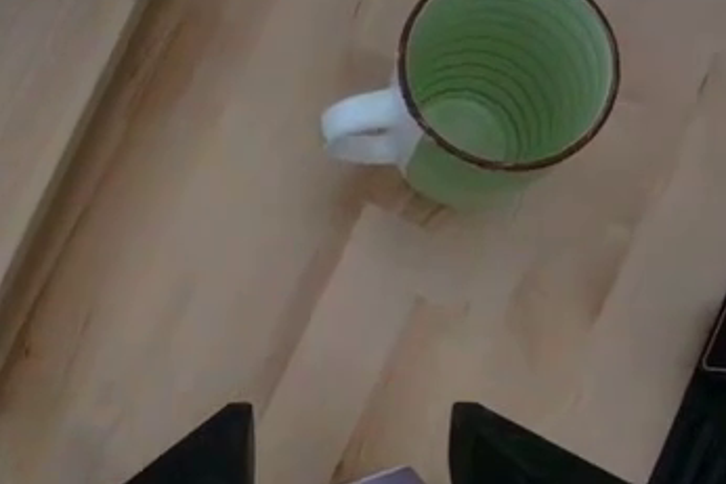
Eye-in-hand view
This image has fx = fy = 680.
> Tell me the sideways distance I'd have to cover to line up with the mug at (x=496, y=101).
Maybe 9.1 cm right.
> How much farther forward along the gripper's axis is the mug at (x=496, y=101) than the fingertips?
It's 27.3 cm.
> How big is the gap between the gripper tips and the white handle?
Around 20.6 cm, I'd say.
